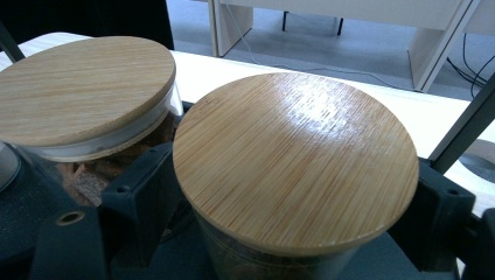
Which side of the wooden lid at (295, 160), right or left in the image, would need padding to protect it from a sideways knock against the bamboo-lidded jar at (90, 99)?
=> left
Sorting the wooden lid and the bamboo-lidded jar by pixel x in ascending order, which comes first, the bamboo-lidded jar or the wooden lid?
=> the bamboo-lidded jar
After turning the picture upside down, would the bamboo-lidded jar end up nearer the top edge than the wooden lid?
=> no
